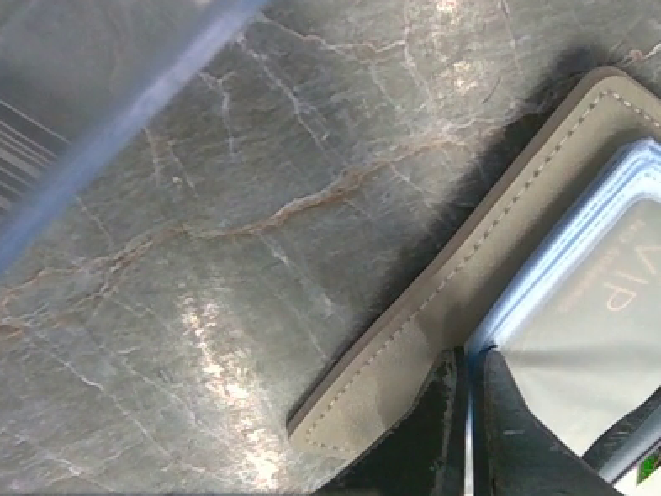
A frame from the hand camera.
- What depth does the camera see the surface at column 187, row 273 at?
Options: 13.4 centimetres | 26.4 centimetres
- 13.4 centimetres
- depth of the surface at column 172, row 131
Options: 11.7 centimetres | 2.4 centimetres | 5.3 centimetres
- 11.7 centimetres
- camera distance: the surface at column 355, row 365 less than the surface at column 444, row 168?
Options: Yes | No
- No
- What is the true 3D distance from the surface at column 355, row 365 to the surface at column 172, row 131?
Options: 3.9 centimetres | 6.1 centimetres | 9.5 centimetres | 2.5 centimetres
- 6.1 centimetres
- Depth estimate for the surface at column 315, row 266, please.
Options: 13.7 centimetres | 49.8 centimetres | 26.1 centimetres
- 13.7 centimetres
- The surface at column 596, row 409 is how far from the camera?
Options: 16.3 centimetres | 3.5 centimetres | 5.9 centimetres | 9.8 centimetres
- 16.3 centimetres
